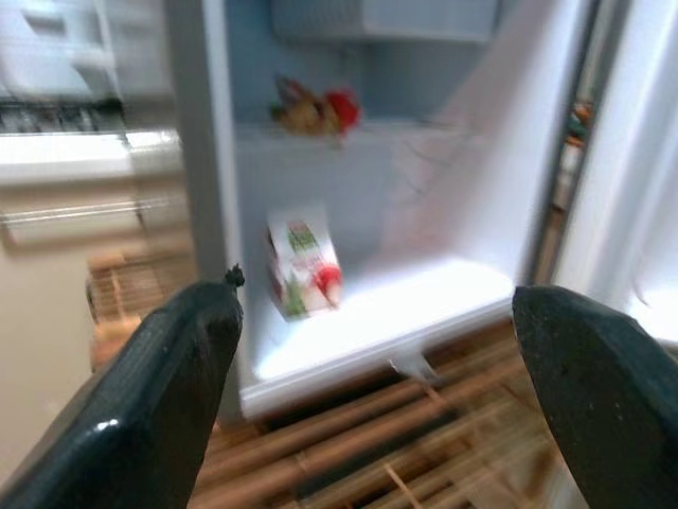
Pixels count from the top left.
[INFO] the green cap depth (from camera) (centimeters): No green cap in this image
